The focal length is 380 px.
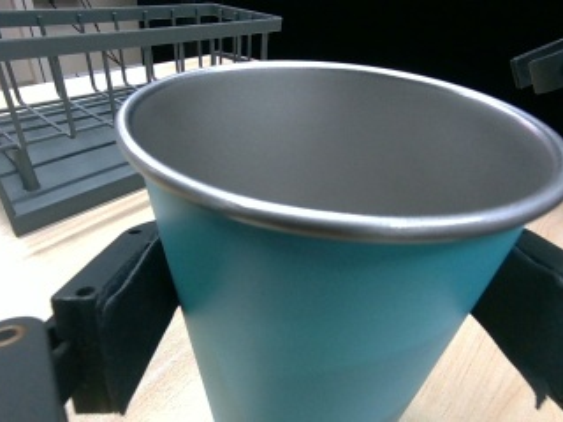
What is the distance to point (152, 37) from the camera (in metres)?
0.240

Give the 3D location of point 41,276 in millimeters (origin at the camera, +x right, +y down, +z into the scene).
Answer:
(-121, 33, 195)

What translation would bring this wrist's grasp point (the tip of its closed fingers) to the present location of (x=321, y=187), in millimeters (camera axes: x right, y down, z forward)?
(0, -15, 3)

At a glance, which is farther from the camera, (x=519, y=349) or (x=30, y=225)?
(x=30, y=225)

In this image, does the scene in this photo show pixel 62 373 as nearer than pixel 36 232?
Yes

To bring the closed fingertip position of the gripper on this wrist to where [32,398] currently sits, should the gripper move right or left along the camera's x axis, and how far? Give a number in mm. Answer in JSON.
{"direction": "left", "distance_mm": 45}

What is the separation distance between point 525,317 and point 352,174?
0.057m

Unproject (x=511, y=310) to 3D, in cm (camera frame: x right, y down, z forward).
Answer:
(4.9, 2.1, 8.0)

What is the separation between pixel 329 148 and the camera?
0.113 metres

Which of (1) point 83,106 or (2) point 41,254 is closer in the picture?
(2) point 41,254

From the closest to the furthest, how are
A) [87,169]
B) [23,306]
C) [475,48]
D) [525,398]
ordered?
[525,398] < [23,306] < [87,169] < [475,48]

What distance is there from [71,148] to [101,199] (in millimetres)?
45

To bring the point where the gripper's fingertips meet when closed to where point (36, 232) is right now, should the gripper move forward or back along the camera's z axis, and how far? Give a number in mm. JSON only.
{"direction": "forward", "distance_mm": 109}

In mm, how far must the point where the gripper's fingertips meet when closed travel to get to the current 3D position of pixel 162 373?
95

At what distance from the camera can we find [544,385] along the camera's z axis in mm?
72

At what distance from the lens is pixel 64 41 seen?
201 millimetres

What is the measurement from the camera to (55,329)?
0.067 m

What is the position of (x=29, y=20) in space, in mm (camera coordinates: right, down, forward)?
(-171, -130, 261)

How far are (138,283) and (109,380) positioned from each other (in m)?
0.018

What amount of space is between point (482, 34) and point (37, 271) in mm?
922

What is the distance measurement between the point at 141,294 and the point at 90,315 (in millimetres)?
15

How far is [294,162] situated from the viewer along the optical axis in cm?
11.3

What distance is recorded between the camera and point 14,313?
6.88 inches

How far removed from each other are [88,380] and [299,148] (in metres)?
0.077

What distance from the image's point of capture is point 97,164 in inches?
10.17

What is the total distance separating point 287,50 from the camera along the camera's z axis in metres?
1.241

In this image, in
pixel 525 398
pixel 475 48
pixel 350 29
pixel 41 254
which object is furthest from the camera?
pixel 350 29
